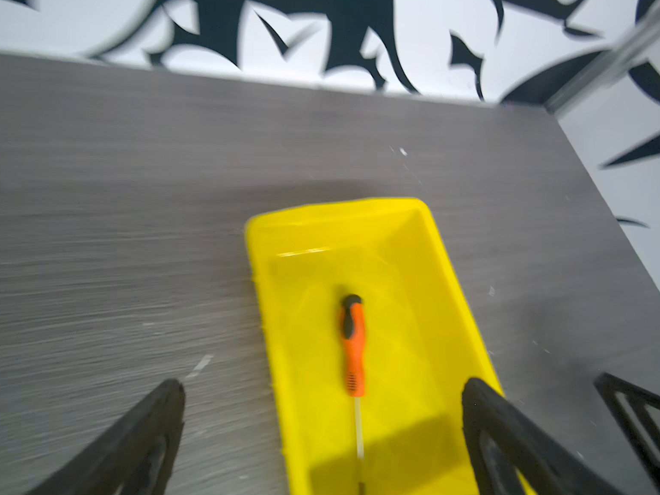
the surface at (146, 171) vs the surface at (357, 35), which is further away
The surface at (357, 35)

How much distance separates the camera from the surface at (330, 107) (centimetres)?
About 43.9 centimetres

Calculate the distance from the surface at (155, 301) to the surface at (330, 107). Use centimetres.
About 34.8 centimetres

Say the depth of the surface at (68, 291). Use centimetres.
About 23.6 centimetres

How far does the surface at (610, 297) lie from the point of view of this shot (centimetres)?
About 45.6 centimetres

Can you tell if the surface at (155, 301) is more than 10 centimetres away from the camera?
Yes

